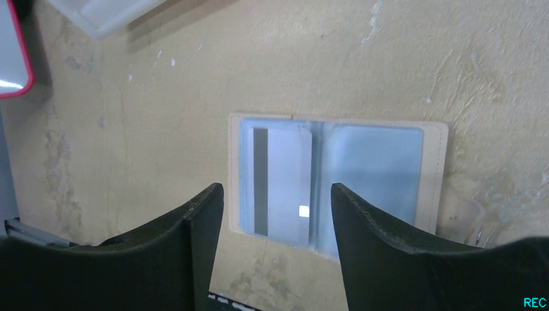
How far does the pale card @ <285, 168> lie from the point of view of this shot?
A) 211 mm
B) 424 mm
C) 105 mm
A) 211 mm
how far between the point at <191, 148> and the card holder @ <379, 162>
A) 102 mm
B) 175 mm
B) 175 mm
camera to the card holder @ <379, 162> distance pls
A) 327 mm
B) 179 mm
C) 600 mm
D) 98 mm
B) 179 mm
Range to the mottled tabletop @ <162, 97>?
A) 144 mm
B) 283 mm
B) 283 mm
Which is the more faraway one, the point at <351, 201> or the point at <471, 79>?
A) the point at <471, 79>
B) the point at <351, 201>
A) the point at <471, 79>
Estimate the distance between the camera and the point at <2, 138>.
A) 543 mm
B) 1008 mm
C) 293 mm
A) 543 mm
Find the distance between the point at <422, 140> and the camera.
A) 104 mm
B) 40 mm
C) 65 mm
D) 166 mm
D) 166 mm
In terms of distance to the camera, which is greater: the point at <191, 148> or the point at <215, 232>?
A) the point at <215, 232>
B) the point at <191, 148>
B) the point at <191, 148>
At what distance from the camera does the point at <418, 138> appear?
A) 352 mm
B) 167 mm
B) 167 mm
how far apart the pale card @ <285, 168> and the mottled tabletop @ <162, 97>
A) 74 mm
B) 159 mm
B) 159 mm
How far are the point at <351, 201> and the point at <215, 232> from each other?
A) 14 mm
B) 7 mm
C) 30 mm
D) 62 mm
D) 62 mm
